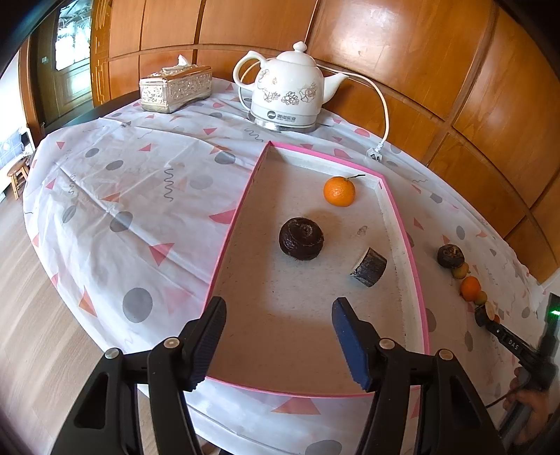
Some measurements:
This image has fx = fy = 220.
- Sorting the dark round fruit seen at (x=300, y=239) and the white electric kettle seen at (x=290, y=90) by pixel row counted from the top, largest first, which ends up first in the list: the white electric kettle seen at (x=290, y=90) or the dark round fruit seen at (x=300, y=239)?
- the dark round fruit
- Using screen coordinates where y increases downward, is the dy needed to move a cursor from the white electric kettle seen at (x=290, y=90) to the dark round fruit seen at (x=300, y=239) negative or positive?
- positive
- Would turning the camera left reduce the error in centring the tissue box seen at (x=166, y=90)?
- yes
